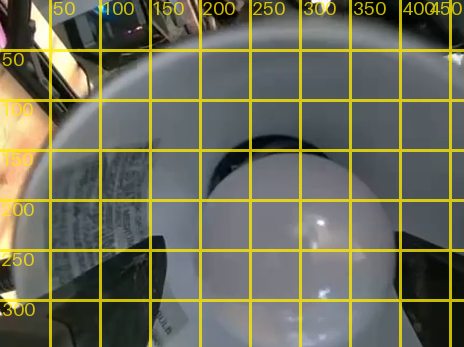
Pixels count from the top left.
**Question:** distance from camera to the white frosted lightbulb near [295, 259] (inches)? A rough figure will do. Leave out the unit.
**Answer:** 4

